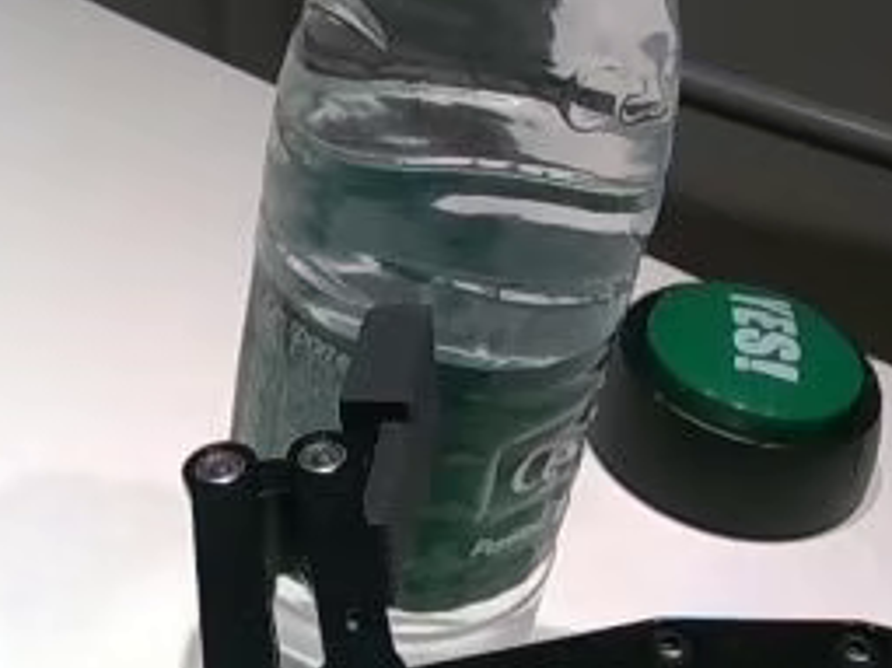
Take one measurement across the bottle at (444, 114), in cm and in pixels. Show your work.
Real size ≈ 5.8 cm
Opposite edges: (280, 73), (667, 170)
Size in pixels = √((667 - 280)² + (170 - 73)²) = 399 px
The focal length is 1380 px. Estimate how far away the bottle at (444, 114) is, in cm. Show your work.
Distance = focal length × real size / size in pixels = 1380 × 5.8 / 399 = 20.1 cm
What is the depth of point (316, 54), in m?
0.19
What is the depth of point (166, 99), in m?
0.51
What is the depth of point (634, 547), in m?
0.36
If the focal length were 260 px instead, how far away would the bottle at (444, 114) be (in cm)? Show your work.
Distance = focal length × real size / size in pixels = 260 × 5.8 / 399 = 3.8 cm
